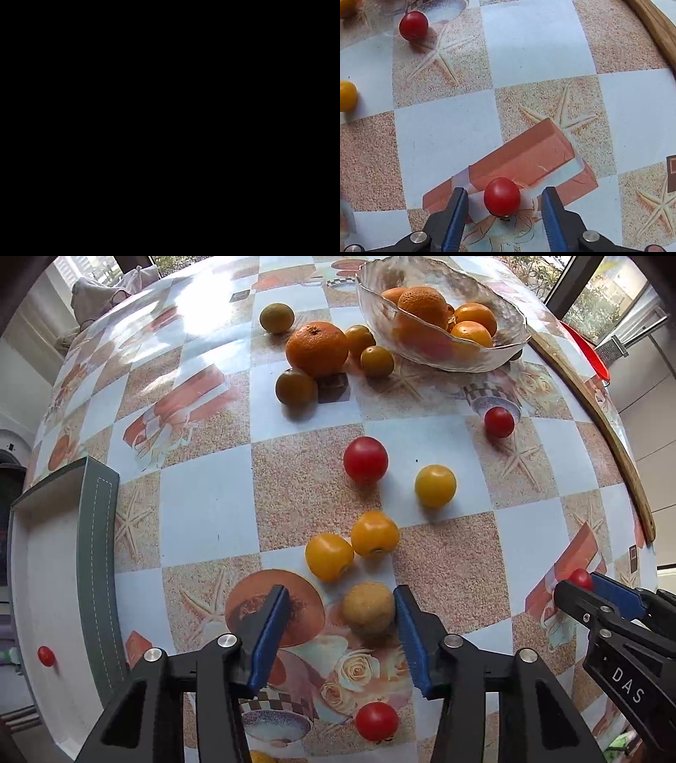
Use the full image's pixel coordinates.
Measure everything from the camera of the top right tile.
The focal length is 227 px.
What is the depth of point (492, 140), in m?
0.130
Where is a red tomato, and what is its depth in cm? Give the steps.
Pixel: (502, 196)
Edge pixels: (484, 189), (520, 207)
Span in the image = sqrt((520 - 484)^2 + (207 - 189)^2) = 40 px
True span ≈ 2.1 cm
Depth = focal length * true span / span in the image = 227 * 2.1 / 40 = 11.9 cm
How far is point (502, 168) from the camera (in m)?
0.129
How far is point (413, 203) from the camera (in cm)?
12.8
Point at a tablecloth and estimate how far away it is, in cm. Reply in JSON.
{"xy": [531, 40], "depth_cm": 13.5}
